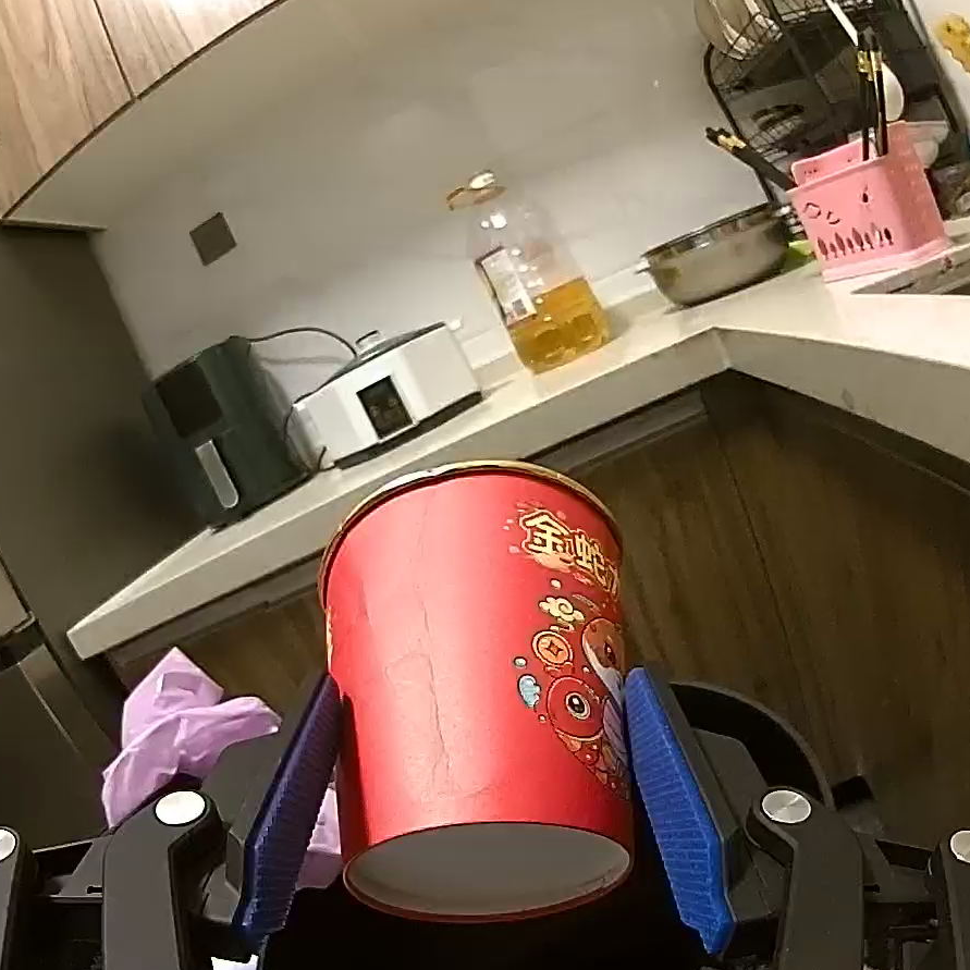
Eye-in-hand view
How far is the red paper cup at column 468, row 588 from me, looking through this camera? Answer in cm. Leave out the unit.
12.0
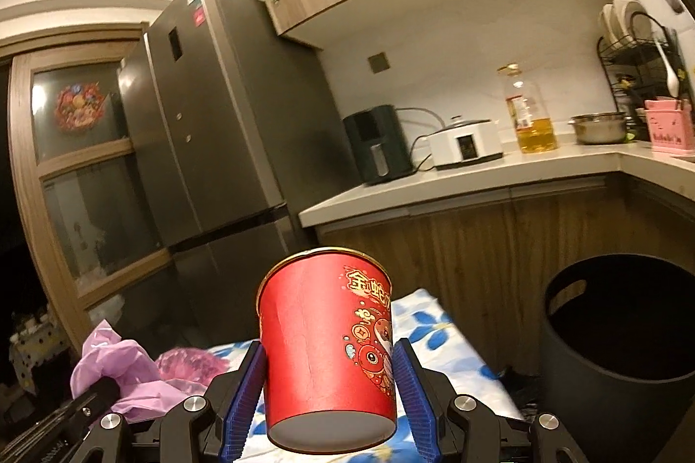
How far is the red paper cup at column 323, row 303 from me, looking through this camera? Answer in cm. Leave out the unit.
11.9
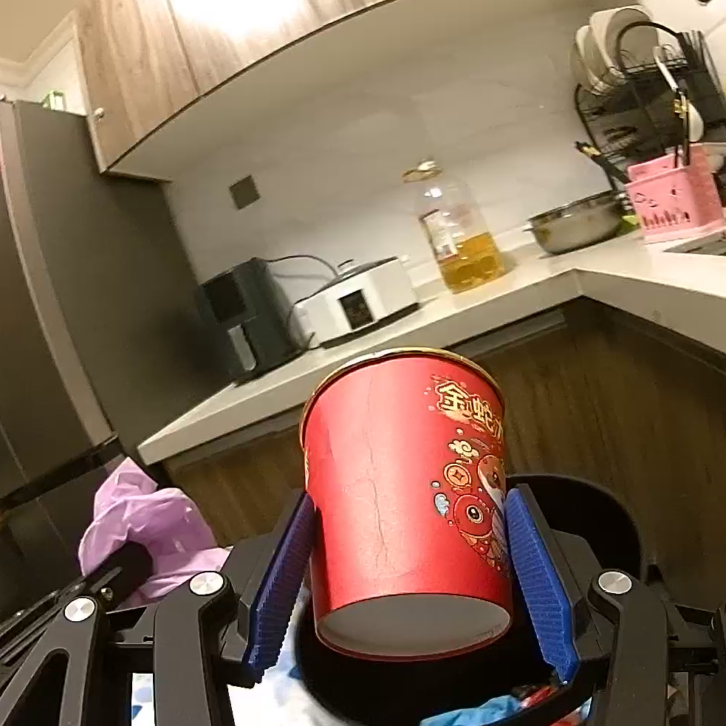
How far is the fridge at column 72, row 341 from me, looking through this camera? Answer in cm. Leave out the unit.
77.7
